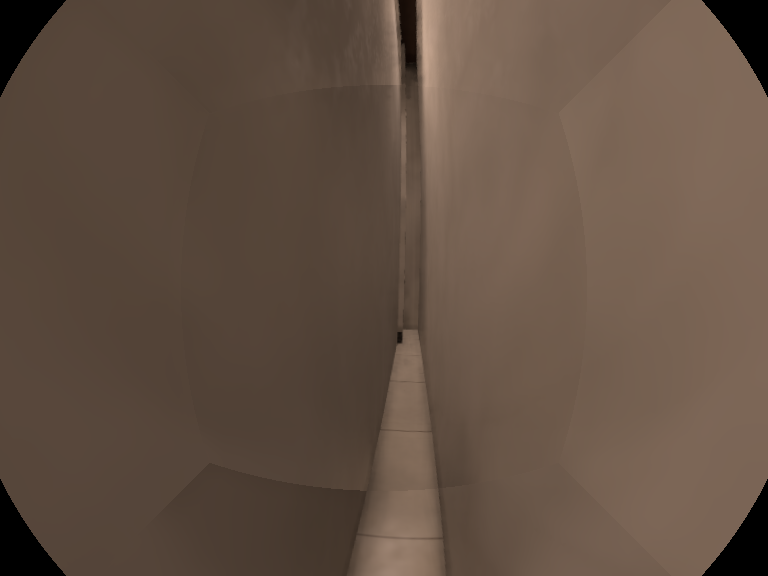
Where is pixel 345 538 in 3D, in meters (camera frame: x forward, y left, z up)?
(0.274, 0.062, -0.404)

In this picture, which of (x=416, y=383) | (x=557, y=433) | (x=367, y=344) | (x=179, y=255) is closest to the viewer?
(x=179, y=255)

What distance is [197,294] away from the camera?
7.9 cm

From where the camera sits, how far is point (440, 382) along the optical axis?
2.306 feet

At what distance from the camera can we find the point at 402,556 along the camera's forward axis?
0.304 metres

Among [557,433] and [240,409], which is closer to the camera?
[240,409]

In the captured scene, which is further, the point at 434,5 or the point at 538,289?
the point at 434,5

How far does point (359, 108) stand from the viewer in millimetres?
327

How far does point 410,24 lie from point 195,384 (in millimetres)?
3050

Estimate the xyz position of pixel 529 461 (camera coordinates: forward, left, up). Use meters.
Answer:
(0.148, -0.115, -0.137)

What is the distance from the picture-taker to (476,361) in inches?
13.77

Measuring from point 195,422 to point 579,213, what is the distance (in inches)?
8.54

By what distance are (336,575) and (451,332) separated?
544mm

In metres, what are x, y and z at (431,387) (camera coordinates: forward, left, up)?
(0.932, -0.182, -0.382)

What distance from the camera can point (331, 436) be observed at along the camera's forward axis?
24.8 centimetres

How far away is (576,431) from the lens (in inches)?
4.10

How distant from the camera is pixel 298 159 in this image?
15.7 centimetres

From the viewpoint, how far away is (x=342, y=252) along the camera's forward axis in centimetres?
29.2

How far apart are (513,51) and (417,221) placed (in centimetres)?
237.8

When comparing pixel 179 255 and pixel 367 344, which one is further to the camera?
pixel 367 344

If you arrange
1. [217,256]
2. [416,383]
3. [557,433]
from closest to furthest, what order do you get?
[217,256] < [557,433] < [416,383]

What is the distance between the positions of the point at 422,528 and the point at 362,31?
3.169ft

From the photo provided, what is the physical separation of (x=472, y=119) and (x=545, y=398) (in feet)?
1.337
